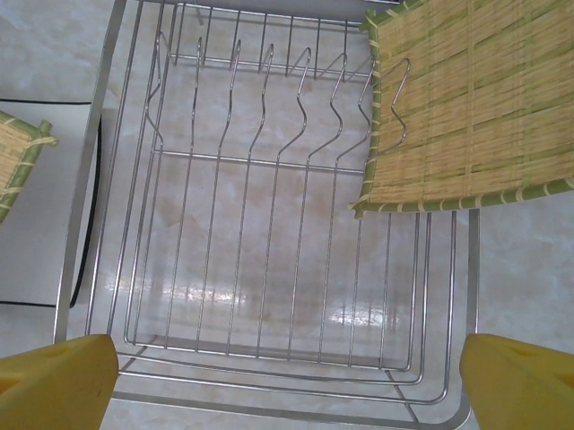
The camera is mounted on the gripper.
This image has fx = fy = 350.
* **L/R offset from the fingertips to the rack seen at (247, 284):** left by 4.1 centimeters
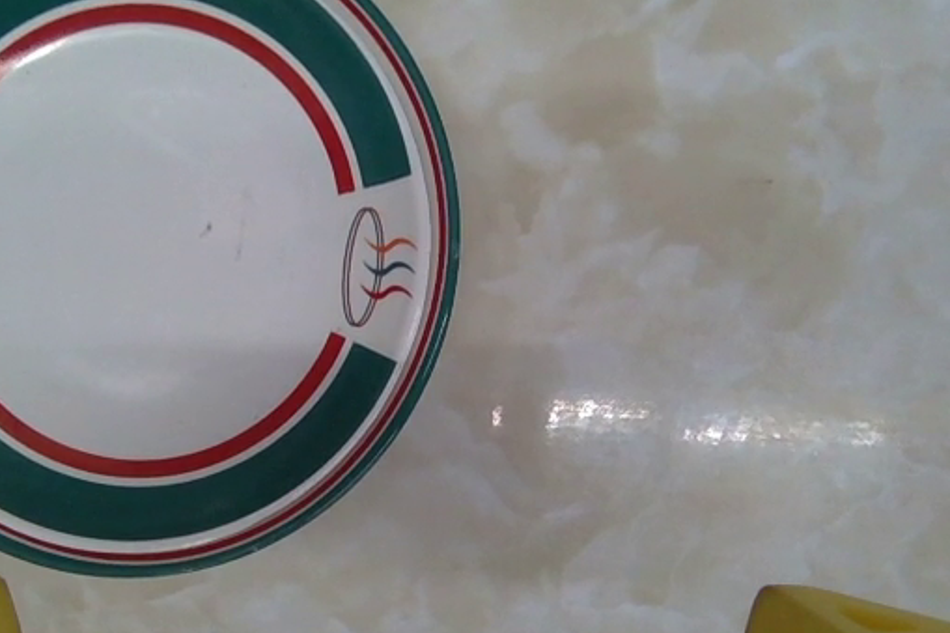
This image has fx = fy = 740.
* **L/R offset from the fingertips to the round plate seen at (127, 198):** left by 8.1 centimeters
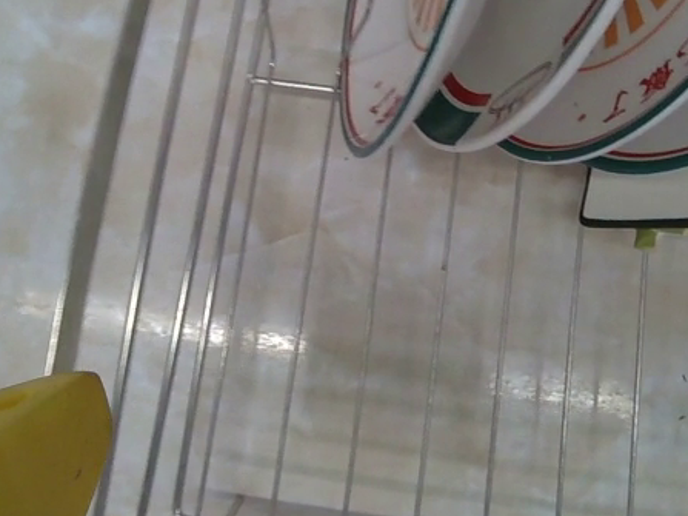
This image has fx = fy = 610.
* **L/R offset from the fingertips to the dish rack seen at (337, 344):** left by 3.0 centimeters
